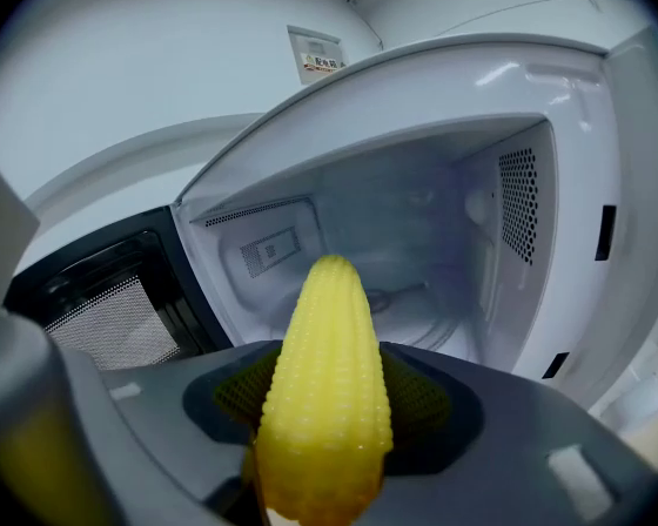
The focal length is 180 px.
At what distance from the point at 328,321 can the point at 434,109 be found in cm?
10.6

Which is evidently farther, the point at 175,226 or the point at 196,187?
the point at 175,226

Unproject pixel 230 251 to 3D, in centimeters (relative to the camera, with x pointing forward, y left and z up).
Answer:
(23.4, 14.0, 1.5)

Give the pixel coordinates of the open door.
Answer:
(99,305)

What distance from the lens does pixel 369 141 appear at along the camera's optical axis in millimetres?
66

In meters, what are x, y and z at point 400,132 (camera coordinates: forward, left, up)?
(0.059, -0.028, 0.053)

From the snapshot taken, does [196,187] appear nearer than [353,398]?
No

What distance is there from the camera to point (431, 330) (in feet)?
0.57

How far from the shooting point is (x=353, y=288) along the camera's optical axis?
106mm

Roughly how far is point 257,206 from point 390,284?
24.9 centimetres

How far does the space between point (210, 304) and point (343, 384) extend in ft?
0.68

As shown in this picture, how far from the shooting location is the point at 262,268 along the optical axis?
0.981ft

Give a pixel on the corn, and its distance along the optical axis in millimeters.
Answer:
(322,399), 63 millimeters

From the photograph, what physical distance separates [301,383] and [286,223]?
311mm

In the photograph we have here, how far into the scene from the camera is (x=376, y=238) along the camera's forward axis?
0.36 m

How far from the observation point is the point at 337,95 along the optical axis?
61 mm

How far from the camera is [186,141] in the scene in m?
0.66

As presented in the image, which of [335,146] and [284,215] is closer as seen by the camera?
[335,146]

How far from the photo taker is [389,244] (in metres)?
0.35
